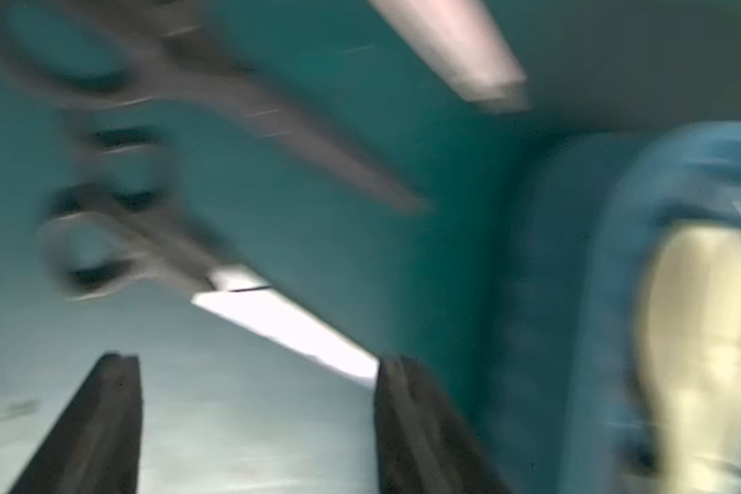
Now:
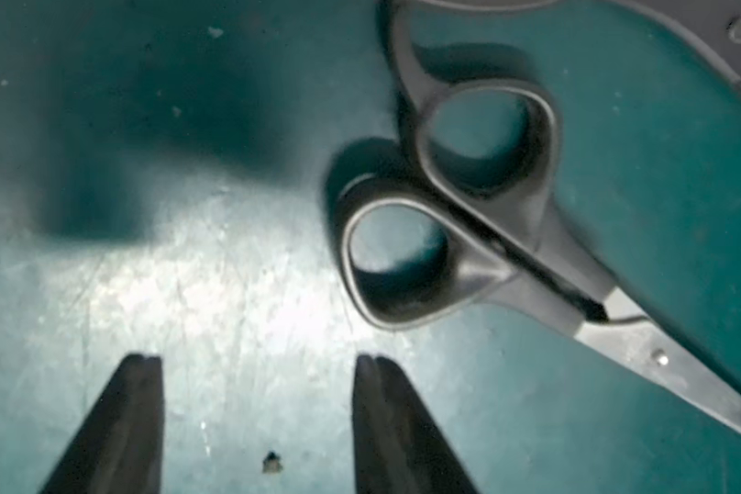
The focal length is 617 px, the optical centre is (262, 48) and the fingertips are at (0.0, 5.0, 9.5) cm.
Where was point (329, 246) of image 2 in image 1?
[41, 255]
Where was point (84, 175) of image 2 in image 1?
out of view
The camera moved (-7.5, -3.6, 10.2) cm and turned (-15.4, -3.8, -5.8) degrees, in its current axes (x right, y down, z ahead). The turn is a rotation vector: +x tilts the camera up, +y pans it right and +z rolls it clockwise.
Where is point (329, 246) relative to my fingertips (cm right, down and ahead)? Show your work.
Match in image 1: (41, 255)
Lens distortion: small
With the camera's turn undone = (41, 255) rotated by (15.4, 3.8, 5.8) degrees = (85, 60)
Shift in x = 85 - 329 = -244 px
Pixels from centre = 85 - 262 = -177 px
Depth = (focal length * move right - pixels from centre * move ahead) / shift = (617 * (-7.5) - (-177) * 10.2) / (-244) = (-4627.5 - (-1805.4)) / (-244) = -2822.1 / (-244) = 11.6 cm
Right of the camera ~ 1.3 cm
Down from the camera ~ 3.5 cm
From the fingertips = (right, down, depth) - fingertips = (1.3, 3.5, 11.6) - (0.0, 5.0, 9.5) = (1.3, -1.5, 2.1) cm
Between the fingers? no
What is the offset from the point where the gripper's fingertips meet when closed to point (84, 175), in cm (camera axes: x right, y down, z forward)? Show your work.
Match in image 1: out of view, so can't triangulate
Estimated depth ~ 10.8 cm
Right of the camera = (x - centre x) * depth / focal length = (84 - 262) * 10.8 / 617 = -3.1 cm
Down from the camera = (y - centre y) * depth / focal length = (175 - 48) * 10.8 / 617 = 2.2 cm
From the fingertips = (right, down, depth) - fingertips = (-3.1, 2.2, 10.8) - (0.0, 5.0, 9.5) = (-3.1, -2.8, 1.3) cm
Between the fingers? no
